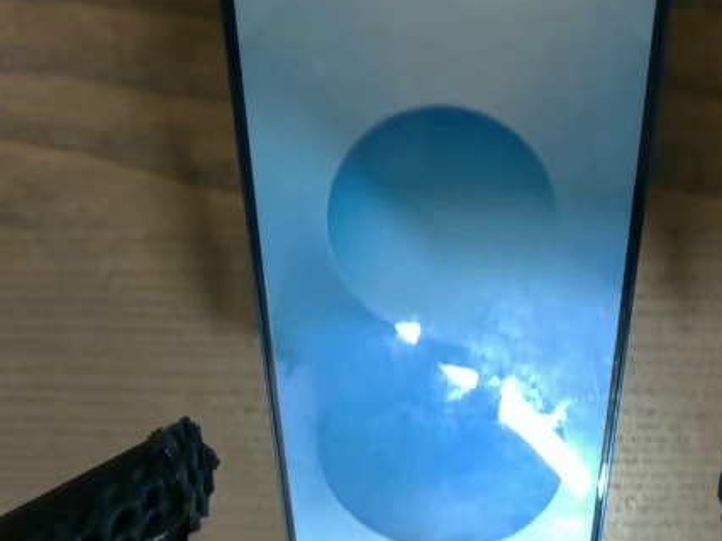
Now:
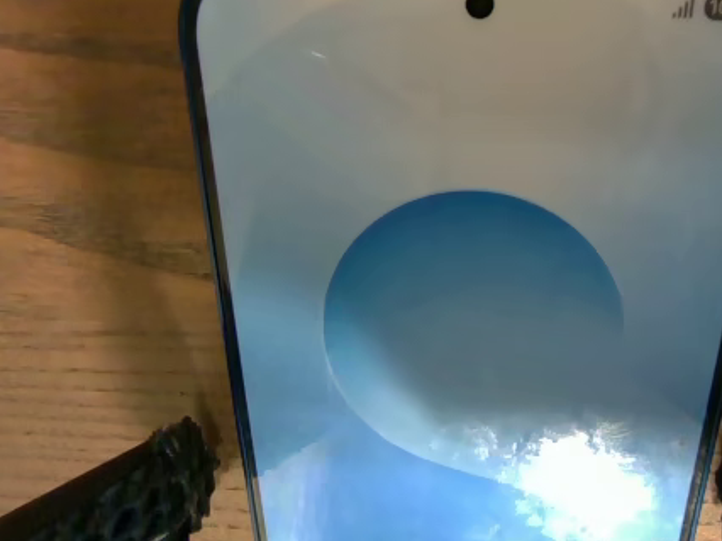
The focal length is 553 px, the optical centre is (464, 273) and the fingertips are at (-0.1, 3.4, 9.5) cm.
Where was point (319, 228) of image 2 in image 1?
[323, 137]
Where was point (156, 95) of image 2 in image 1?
[198, 40]
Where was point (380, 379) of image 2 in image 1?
[373, 263]
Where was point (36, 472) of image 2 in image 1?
[85, 366]
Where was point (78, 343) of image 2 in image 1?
[124, 249]
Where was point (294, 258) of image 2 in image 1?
[303, 167]
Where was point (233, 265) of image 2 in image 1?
[257, 176]
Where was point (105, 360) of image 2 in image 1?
[146, 263]
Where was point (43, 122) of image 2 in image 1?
[105, 63]
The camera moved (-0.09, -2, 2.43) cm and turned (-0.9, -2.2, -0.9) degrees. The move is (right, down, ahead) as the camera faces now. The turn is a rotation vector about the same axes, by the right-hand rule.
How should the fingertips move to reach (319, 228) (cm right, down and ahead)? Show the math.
Same point in image 1: (323, 137)
Lens distortion: small
Corrected for the turn = (323, 137) rotated by (0.9, 2.2, 0.9) degrees = (347, 127)
Parallax in y = 127 − 228 = -101 px
Pixels from centre = 127 − 273 = -146 px
Depth = (focal length × move down − pixels from centre × move ahead) / parallax = (553 × (-2) − (-146) × 2.43) / (-101) = (-1106 − (-354.78)) / (-101) = -751.22 / (-101) = 7.4 cm
Right of the camera = (x − centre x) × depth / focal length = (319 − 464) × 7.4 / 553 = -1.9 cm
Down from the camera = (y − centre y) × depth / focal length = (228 − 273) × 7.4 / 553 = -0.6 cm
From the fingertips = (right, down, depth) − fingertips = (-1.9, -0.6, 7.4) − (-0.1, 3.4, 9.5) = (-1.8, -4.0, -2.1) cm
Is that point where the fingertips would close? no
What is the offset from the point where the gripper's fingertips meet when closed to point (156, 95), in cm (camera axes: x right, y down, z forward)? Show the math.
Same point in image 1: (198, 40)
Lens distortion: small
Corrected for the turn = (198, 40) rotated by (0.9, 2.2, 0.9) degrees = (226, 30)
Parallax in x = 226 − 156 = 70 px
Pixels from centre = 226 − 464 = -238 px
Depth = (focal length × move right − pixels from centre × move ahead) / parallax = (553 × (-0.09) − (-238) × 2.43) / 70 = (-49.77 − (-578.34)) / 70 = 528.57 / 70 = 7.6 cm
Right of the camera = (x − centre x) × depth / focal length = (156 − 464) × 7.6 / 553 = -4.2 cm
Down from the camera = (y − centre y) × depth / focal length = (95 − 273) × 7.6 / 553 = -2.4 cm
From the fingertips = (right, down, depth) − fingertips = (-4.2, -2.4, 7.6) − (-0.1, 3.4, 9.5) = (-4.1, -5.8, -1.9) cm
Is that point where the fingertips would close? no
